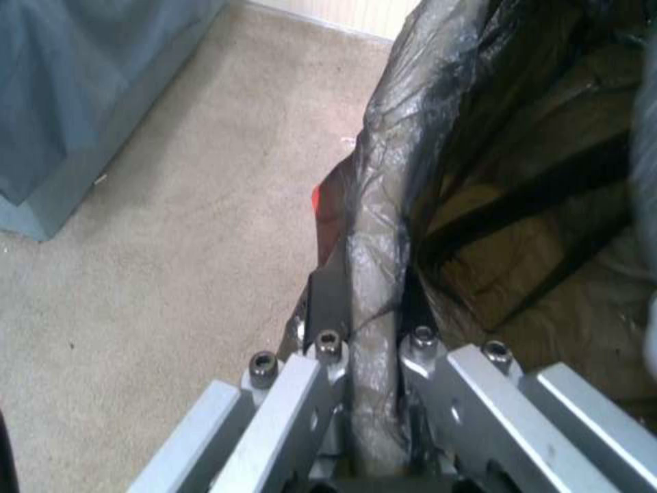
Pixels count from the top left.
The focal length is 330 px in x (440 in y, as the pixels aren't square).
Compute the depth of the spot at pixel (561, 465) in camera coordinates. around 63 millimeters
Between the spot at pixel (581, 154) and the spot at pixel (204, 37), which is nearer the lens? the spot at pixel (581, 154)
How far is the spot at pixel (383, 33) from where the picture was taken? around 1008 millimeters
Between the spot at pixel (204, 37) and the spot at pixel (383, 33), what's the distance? around 515 millimeters
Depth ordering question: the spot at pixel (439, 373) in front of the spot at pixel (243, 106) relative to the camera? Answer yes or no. yes
